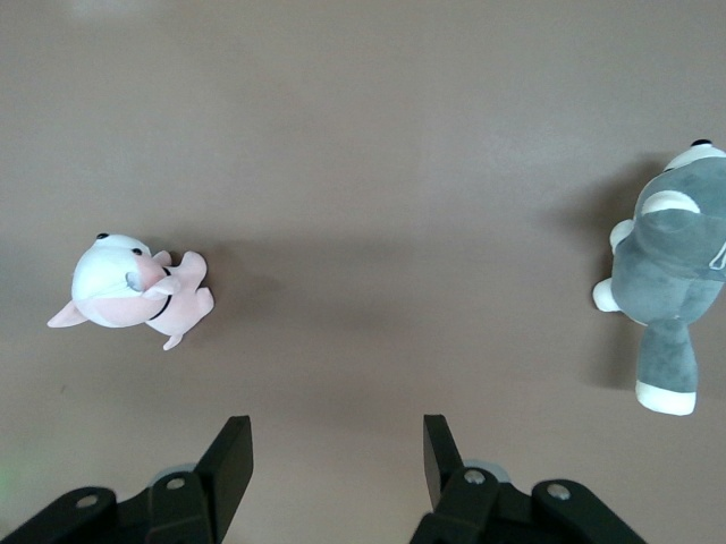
measured distance the grey-and-white husky plush at (669,251) to the small pale-pink-and-white plush at (131,289) - 56.0 cm
farther target (the small pale-pink-and-white plush at (131,289), the grey-and-white husky plush at (669,251)) - the small pale-pink-and-white plush
Euclidean distance the surface at (309,261) to the surface at (615,147) - 40.7 cm
farther from lens, the surface at (55,155) or the surface at (570,265) - the surface at (55,155)
nearest to cam (the surface at (309,261)|the surface at (615,147)) - the surface at (615,147)
the surface at (365,456) depth estimate - 64.8 cm
the surface at (258,26) observed depth - 57.3 cm
